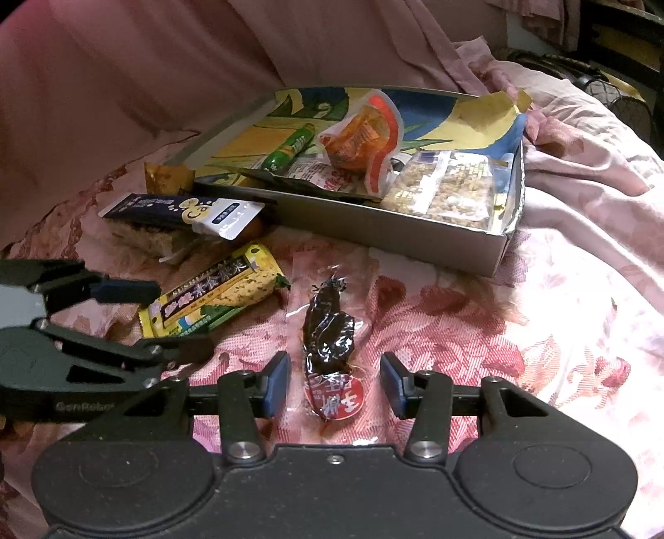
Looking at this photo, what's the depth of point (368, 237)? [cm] 20.1cm
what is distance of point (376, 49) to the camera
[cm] 41.4cm
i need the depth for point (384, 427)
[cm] 14.1cm
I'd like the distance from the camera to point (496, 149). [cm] 24.8cm
